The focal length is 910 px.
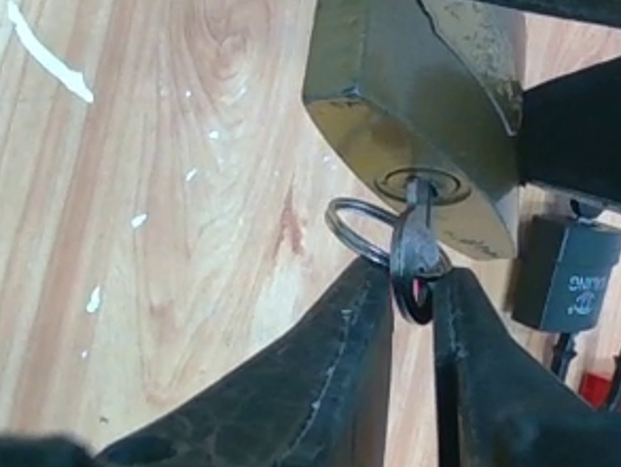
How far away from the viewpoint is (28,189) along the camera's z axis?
0.258 m

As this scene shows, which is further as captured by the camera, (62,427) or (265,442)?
(62,427)

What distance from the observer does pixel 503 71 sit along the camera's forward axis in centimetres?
15.7

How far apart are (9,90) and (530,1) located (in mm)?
179

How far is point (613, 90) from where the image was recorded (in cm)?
16.7

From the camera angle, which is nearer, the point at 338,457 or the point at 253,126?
the point at 338,457

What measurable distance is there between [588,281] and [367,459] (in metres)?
0.302

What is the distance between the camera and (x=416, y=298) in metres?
0.138

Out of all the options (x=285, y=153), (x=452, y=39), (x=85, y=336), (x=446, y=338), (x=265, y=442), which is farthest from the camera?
(x=285, y=153)

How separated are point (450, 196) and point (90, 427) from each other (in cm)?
17.6

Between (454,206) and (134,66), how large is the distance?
14.7 centimetres

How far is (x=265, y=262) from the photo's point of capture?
0.313 metres

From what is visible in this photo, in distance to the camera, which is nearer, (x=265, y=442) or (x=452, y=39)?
(x=265, y=442)

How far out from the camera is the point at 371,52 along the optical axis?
0.123 m

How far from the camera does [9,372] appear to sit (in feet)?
0.877

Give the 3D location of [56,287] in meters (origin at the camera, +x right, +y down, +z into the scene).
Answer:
(-0.070, 0.015, 0.270)

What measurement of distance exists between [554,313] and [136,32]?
0.701 ft

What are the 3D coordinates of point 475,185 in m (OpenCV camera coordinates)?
(0.027, -0.008, 0.144)

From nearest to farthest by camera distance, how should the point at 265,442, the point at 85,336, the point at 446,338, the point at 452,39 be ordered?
the point at 265,442 < the point at 446,338 < the point at 452,39 < the point at 85,336

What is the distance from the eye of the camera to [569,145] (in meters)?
0.167

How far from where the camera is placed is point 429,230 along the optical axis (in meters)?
0.142

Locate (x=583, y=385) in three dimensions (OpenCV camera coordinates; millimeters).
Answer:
(139, 77, 452)
